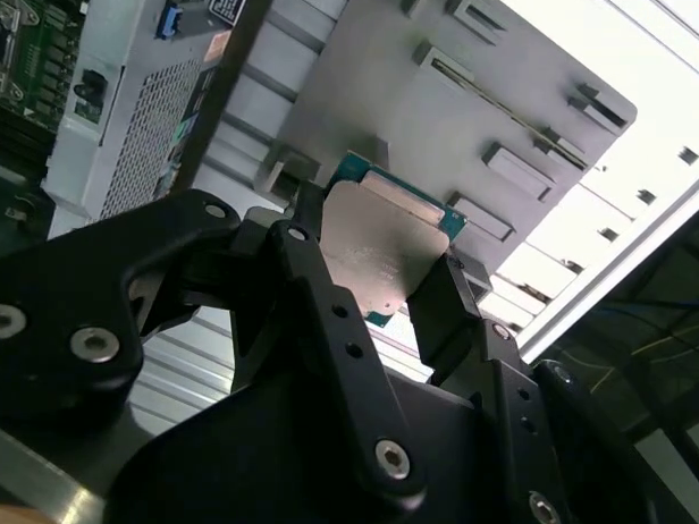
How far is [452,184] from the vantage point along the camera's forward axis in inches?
14.05

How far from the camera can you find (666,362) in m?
1.485

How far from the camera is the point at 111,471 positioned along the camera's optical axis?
0.055 metres

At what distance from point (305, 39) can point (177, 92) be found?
0.108 metres

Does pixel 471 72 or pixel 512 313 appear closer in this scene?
pixel 471 72

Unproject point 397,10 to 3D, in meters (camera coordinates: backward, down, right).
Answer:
(-0.297, -0.167, 0.032)

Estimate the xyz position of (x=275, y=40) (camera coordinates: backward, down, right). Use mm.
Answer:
(-313, -156, -52)

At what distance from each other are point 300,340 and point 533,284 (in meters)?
0.372

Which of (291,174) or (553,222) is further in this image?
(553,222)

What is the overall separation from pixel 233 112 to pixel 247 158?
0.036m

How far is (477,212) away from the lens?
1.166 feet

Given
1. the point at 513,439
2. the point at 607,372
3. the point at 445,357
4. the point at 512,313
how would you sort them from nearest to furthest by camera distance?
1. the point at 513,439
2. the point at 445,357
3. the point at 512,313
4. the point at 607,372

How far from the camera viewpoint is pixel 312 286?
0.089 meters

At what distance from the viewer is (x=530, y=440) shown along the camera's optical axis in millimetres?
80

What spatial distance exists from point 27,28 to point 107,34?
0.200 meters

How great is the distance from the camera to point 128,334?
6.4cm

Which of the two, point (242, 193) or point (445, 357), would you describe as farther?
point (242, 193)

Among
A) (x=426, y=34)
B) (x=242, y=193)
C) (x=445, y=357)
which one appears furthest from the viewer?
(x=242, y=193)

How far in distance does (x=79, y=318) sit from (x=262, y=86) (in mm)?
301

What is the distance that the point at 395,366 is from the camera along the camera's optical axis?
46.7 centimetres

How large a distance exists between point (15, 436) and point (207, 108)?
1.003 ft

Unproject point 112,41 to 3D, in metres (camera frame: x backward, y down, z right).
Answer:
(-0.162, -0.081, -0.086)

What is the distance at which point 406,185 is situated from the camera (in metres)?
0.138
